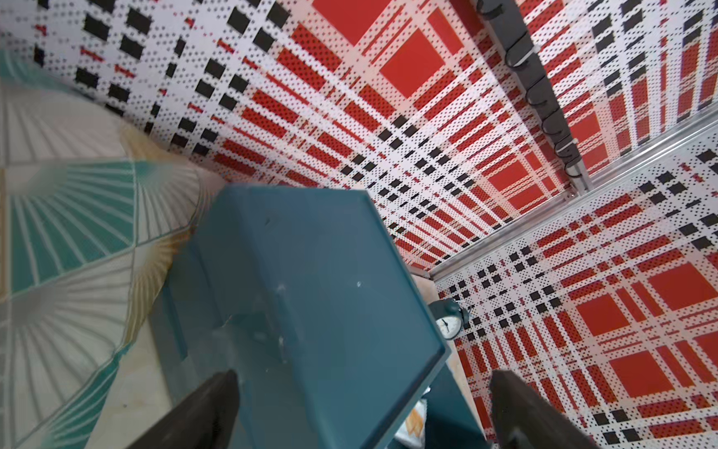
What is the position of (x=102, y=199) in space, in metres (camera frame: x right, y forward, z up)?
(-0.192, 0.210, 0.018)

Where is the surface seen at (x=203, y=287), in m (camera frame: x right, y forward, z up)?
(-0.127, 0.229, -0.048)

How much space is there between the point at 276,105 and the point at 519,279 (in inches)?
28.62

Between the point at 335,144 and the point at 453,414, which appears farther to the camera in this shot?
the point at 335,144

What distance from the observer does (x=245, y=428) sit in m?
0.208

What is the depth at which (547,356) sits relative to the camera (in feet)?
2.192

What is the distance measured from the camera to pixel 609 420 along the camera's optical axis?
56.3 centimetres

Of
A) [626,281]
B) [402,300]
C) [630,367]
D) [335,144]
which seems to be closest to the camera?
[402,300]

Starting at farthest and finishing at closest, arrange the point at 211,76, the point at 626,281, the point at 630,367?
the point at 626,281 → the point at 630,367 → the point at 211,76

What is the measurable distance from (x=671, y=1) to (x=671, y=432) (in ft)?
2.218

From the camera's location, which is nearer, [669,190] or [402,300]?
[402,300]

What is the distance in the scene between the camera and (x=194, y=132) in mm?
430

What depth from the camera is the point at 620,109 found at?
1.709 feet

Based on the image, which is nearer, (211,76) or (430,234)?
(211,76)

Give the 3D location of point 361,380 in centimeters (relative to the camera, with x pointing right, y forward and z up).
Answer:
(0.2, 20.2, -10.7)

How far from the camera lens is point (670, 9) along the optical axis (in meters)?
0.388

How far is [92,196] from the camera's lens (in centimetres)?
20.5

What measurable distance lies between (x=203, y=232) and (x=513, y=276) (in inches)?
31.16

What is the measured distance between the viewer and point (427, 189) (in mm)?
633

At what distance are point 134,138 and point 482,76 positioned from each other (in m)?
0.453

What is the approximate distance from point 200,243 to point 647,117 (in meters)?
0.810

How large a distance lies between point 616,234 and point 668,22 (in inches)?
16.02

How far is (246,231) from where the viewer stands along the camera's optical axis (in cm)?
19.8
